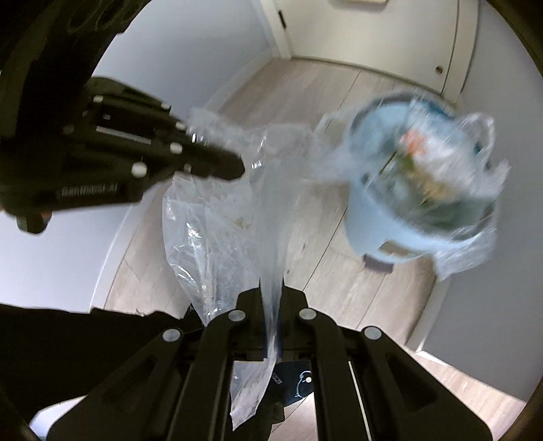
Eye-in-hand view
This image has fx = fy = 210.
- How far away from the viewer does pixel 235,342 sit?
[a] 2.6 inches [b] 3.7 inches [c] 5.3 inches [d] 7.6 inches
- [a] 2.6 inches
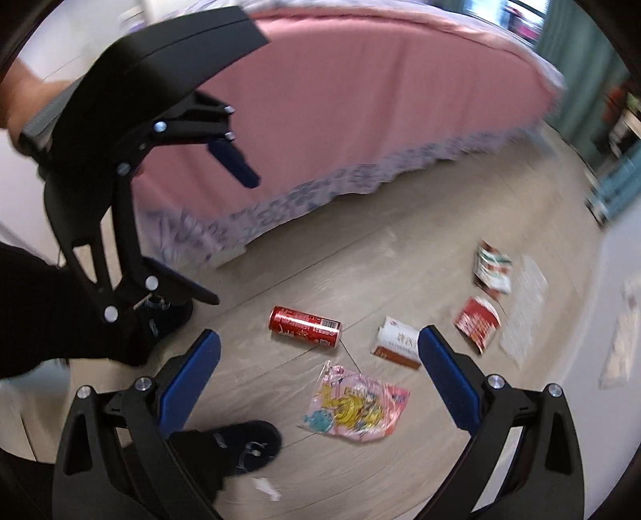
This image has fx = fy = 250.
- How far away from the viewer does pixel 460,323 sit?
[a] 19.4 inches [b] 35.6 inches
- [a] 19.4 inches
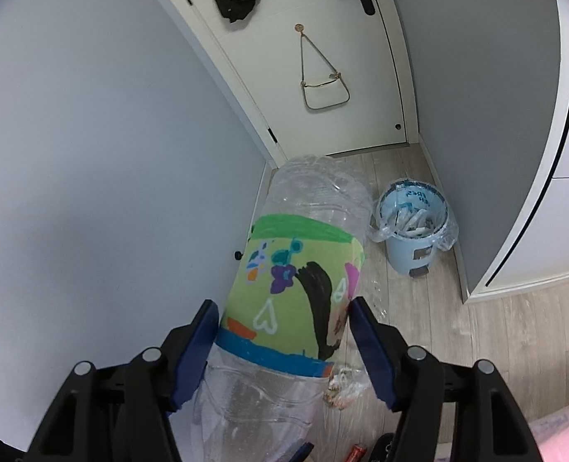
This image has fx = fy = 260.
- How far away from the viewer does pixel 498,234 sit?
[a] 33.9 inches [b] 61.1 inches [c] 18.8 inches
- [c] 18.8 inches
